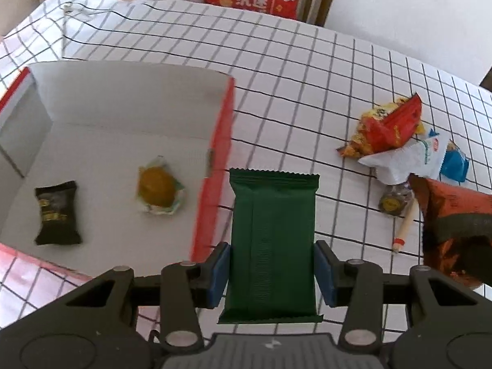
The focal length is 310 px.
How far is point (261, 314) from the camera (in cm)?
13.6
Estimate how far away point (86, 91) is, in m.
0.314
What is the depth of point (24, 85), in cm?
27.3
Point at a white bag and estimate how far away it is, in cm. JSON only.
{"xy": [409, 160], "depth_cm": 33.6}
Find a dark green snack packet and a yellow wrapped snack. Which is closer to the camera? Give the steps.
Dark green snack packet: at (272, 230), depth ≈ 15.4 cm
Yellow wrapped snack: at (158, 187), depth ≈ 30.1 cm
Comparison: 15.4 < 30.1
Answer: dark green snack packet
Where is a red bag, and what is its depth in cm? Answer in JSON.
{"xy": [390, 126], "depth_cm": 32.2}
